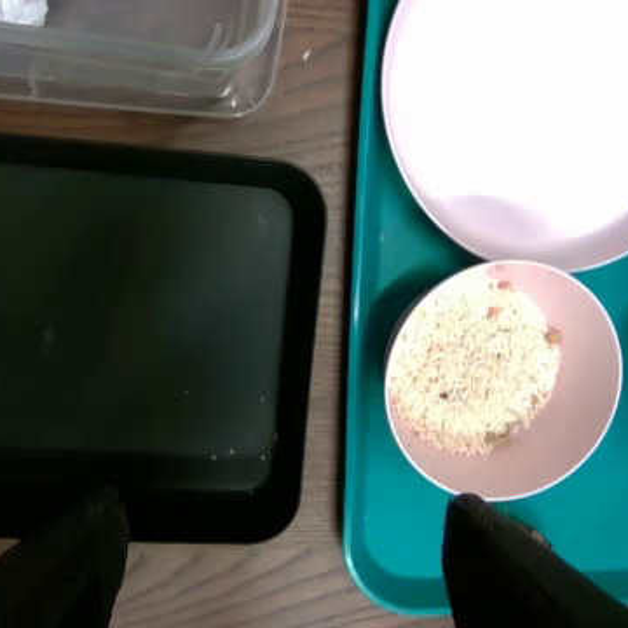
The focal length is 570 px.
**Question:** Compared with the black tray at pixel <28, 302>, is the white bowl at pixel <508, 473> on the right or the left in the picture?
**Answer:** right

**Question:** On the screen, which way vertically is the white bowl at pixel <508, 473> from the black tray at pixel <28, 302>? Up or down?
**Answer:** down

